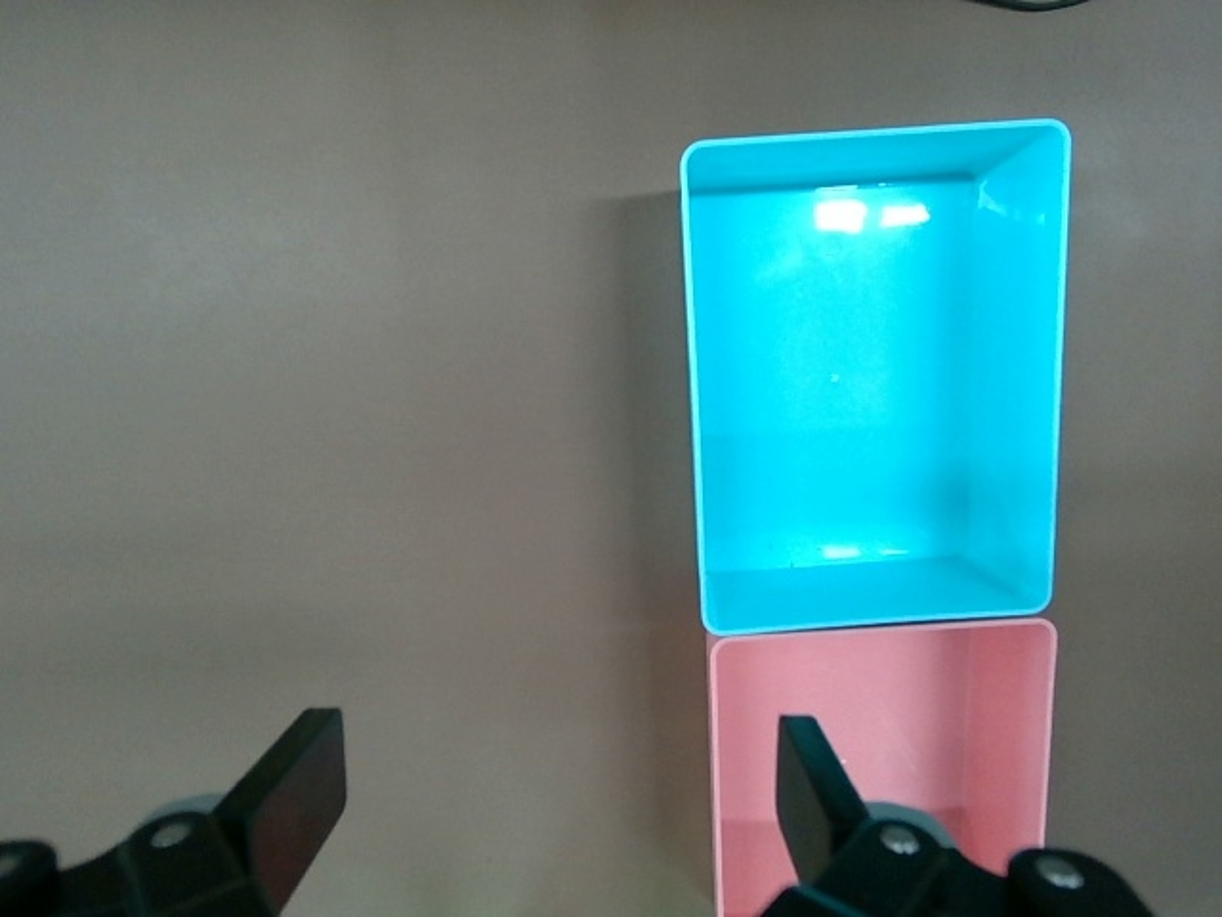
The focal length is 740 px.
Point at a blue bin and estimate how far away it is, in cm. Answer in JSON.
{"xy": [875, 272], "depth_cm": 56.5}
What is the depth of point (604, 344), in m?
0.57
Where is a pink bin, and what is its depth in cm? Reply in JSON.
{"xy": [936, 711], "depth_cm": 62.8}
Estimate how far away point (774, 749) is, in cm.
63.2
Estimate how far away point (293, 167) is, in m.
0.55
